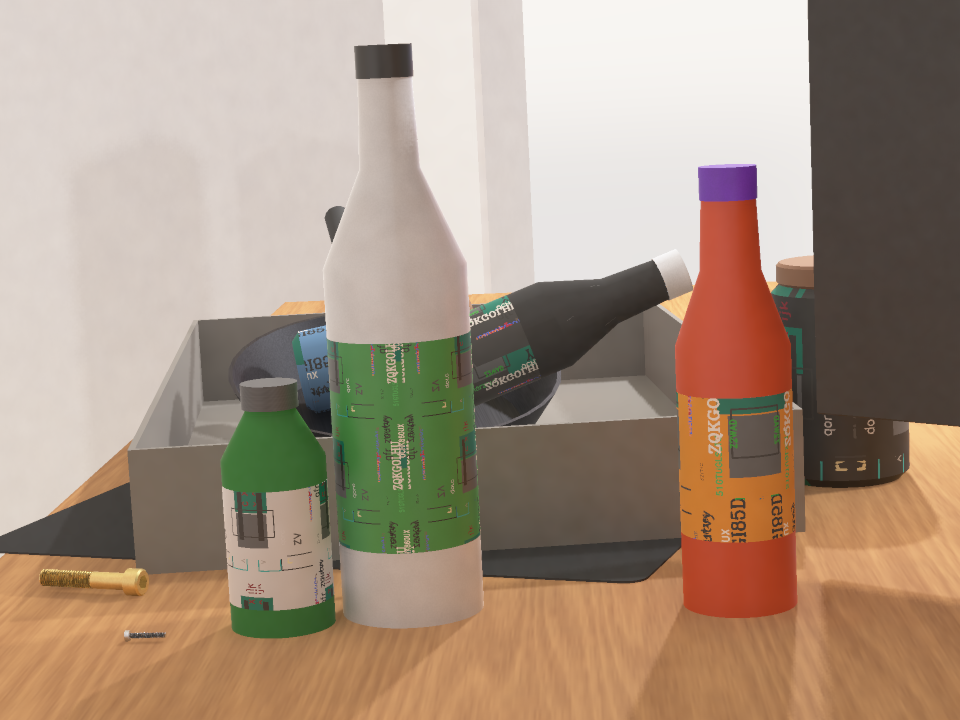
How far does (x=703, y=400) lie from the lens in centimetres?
103.8

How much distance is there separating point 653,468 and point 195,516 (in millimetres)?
273

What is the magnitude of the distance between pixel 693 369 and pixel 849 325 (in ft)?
0.541

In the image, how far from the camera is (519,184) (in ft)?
20.742

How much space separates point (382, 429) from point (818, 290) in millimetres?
289

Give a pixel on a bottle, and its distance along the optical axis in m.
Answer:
(276, 517), 1.043 m

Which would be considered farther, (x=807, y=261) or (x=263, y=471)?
(x=807, y=261)

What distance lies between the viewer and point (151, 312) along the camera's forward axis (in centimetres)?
479.0

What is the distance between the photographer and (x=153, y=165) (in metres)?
4.778

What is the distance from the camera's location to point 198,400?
5.660 feet

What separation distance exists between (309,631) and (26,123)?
11.554 feet

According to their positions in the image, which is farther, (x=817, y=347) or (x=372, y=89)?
(x=817, y=347)

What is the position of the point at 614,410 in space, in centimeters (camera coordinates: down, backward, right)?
(4.1, -164.5, 10.9)

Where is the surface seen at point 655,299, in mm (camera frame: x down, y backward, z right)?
(-40, -1342, 116)

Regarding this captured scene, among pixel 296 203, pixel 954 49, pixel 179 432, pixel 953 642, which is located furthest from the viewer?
pixel 296 203

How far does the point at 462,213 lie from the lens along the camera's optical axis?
3607mm

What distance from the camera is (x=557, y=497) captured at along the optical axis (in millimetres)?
1211

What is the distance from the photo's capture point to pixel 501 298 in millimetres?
1340
